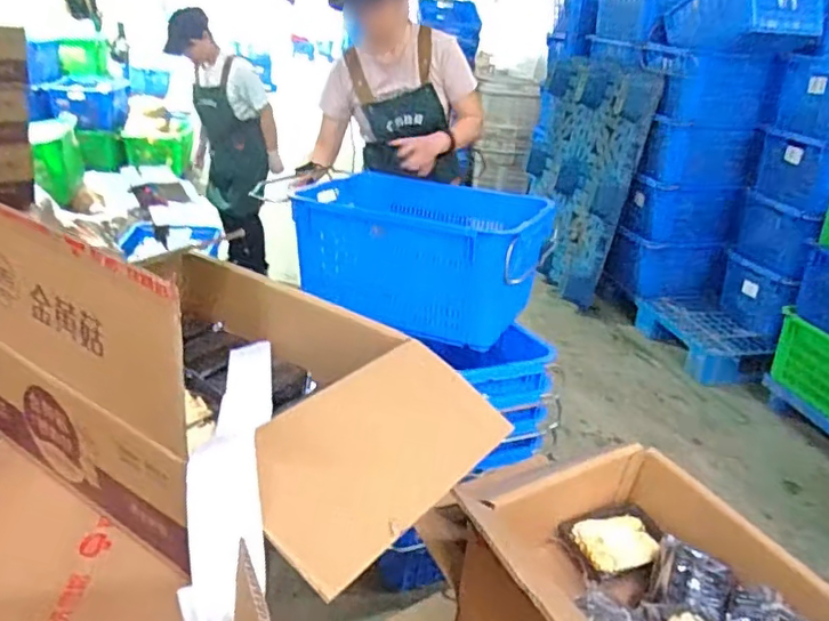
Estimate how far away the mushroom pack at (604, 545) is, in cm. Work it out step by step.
Edges: (557, 535), (662, 535)
Actual span ≈ 18.6 cm
Apparent span = 662 − 557 = 105 px
Focal length ≈ 660 px
Depth = focal length × actual span ÷ apparent span = 660 × 18.6 ÷ 105 = 116.9 cm
